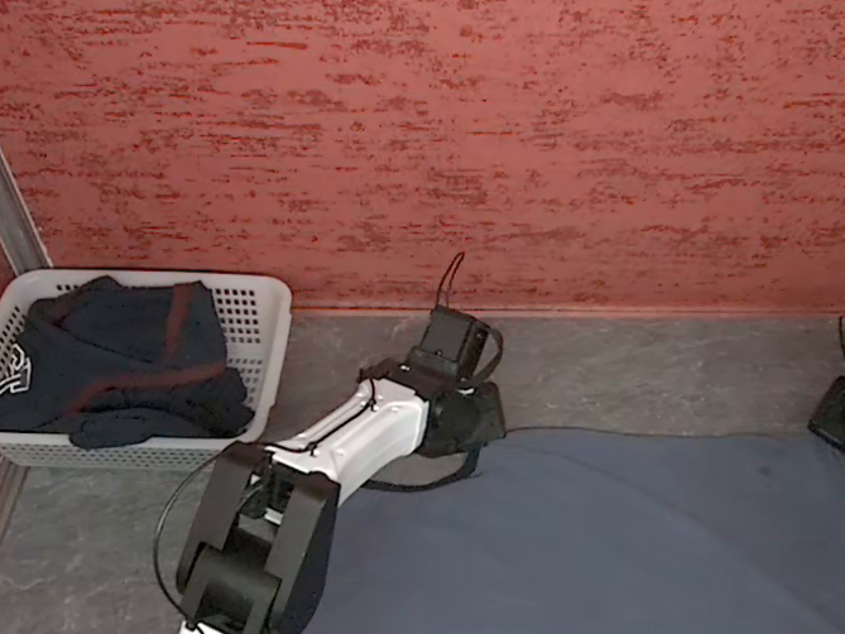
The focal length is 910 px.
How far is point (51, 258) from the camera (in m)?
1.207
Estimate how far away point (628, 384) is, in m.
1.171
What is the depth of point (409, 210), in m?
1.132
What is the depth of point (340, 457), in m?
0.697
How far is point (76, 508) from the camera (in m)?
1.039
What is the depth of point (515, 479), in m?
1.051
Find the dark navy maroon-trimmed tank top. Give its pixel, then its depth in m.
(102, 360), 1.070 m
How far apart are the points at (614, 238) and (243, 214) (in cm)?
47.1
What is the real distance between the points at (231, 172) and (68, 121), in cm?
18.8
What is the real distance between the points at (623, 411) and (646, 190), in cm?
27.2
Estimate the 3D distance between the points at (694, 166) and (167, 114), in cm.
61.3
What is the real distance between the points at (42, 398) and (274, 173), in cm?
37.8
